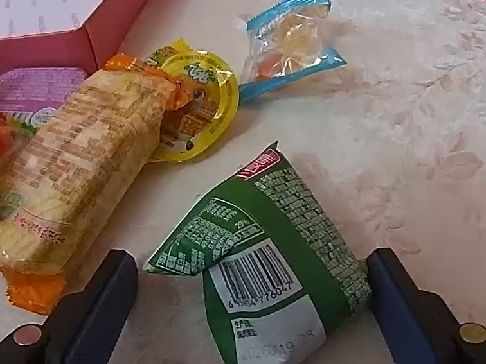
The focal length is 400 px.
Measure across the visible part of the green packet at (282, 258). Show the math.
Real size ≈ 4.3 cm
Edge pixels: (206, 315), (331, 223)
Size in the image = √((331 - 206)² + (315 - 223)²) = 155 px
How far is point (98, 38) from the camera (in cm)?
17.1
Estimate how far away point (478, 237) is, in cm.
12.8
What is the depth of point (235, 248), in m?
0.10
